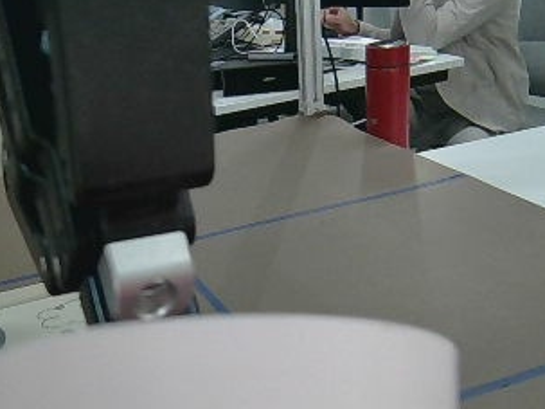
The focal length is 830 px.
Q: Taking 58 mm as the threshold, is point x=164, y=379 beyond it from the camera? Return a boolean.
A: true
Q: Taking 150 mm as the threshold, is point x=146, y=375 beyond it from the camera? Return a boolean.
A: false
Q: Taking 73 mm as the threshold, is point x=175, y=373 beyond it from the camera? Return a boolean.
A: true
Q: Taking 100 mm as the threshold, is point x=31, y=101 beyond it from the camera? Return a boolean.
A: true
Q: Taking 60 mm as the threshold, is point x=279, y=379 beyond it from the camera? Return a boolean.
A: true
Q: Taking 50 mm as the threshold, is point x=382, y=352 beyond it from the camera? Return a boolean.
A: true
